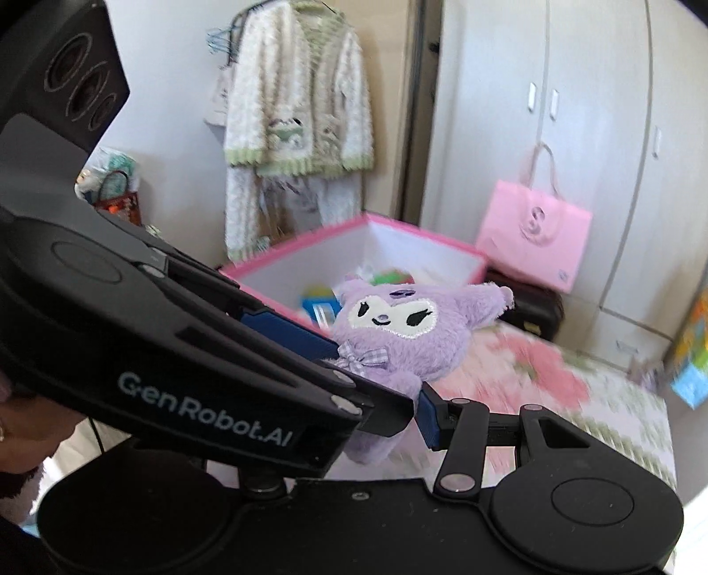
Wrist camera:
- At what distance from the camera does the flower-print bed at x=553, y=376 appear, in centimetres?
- About 38.6 cm.
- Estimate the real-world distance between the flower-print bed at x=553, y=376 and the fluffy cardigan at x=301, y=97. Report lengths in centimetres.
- About 101.1 cm.
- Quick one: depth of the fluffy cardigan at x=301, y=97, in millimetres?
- About 874 mm.
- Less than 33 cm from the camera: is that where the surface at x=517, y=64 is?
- No.
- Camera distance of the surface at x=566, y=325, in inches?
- About 39.2 in.
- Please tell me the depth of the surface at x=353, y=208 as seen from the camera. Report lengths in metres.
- About 1.321 m.
